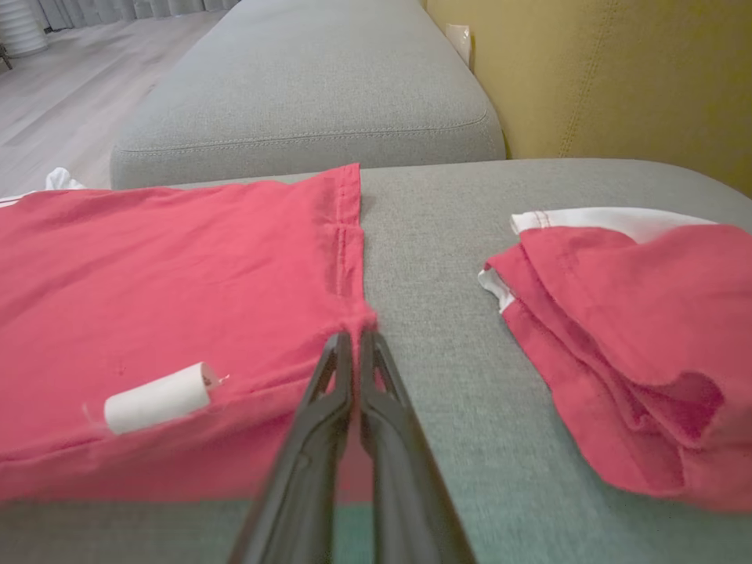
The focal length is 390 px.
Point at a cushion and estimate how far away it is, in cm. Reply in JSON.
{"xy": [320, 84], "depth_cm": 53.0}
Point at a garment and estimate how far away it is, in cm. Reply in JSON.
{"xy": [679, 323], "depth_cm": 14.6}
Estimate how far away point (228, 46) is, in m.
0.682
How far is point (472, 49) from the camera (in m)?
0.693
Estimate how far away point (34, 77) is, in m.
2.086
